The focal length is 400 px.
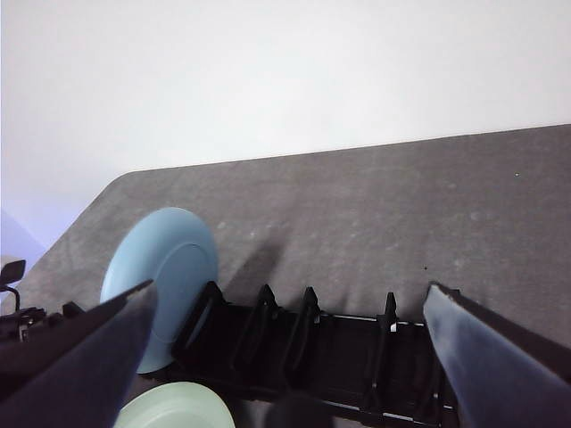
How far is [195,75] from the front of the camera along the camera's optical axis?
792 millimetres

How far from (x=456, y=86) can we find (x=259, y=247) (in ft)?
1.358

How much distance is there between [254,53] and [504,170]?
0.459 metres

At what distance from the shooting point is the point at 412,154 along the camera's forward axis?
2.320 ft

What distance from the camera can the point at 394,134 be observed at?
29.36 inches

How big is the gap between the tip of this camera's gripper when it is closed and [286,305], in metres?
0.440

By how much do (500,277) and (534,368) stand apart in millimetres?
444

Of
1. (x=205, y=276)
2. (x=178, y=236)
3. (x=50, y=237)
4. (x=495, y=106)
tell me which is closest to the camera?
(x=178, y=236)

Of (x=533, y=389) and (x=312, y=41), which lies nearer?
(x=533, y=389)

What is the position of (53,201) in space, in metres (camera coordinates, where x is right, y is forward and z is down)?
(-0.750, 1.266, -0.036)

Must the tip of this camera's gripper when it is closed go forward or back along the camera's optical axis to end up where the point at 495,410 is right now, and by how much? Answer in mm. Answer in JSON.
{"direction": "back", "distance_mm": 37}

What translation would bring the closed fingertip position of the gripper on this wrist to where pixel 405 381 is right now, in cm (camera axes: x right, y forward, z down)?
(11.8, 28.9, 15.1)

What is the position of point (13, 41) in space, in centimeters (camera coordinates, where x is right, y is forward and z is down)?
(-59.9, 86.1, -36.9)

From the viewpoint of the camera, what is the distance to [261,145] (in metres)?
0.866

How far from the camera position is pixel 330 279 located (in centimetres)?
56.8

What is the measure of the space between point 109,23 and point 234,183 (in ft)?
1.248

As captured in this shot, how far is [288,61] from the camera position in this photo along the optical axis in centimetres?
71.2

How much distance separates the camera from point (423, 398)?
38.9 cm

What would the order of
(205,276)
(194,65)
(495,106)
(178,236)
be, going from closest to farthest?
(178,236) → (205,276) → (495,106) → (194,65)

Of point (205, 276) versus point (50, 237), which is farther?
point (50, 237)

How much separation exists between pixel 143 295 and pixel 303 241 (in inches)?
20.94

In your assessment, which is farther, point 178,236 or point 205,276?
point 205,276

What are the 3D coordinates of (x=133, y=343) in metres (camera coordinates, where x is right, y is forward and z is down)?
(-0.044, 0.112, 0.036)

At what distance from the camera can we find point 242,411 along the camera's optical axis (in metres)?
0.472

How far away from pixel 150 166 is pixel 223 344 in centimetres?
63.6

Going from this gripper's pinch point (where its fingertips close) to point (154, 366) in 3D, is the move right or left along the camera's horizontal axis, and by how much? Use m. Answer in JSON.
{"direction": "left", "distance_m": 0.159}

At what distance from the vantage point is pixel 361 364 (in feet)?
1.478
